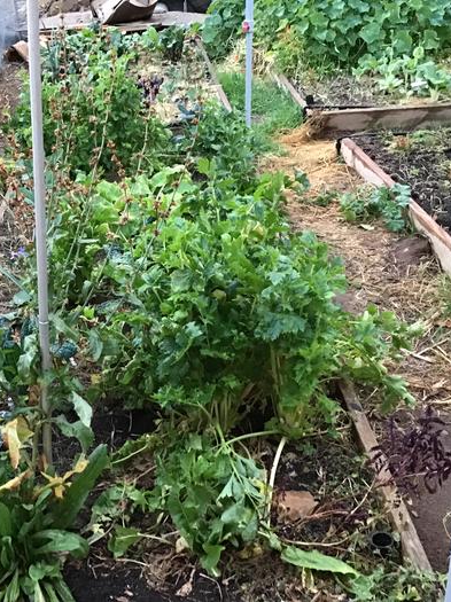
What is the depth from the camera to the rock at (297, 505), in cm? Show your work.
Opposite edges: (276, 504), (317, 504)
Real span across the line of sight ~ 13.8 cm
Apparent span = 317 - 276 = 41 px
Focal length ~ 760 px
Distance from the camera = focal length * real span / apparent span = 760 * 13.8 / 41 = 255.8 cm
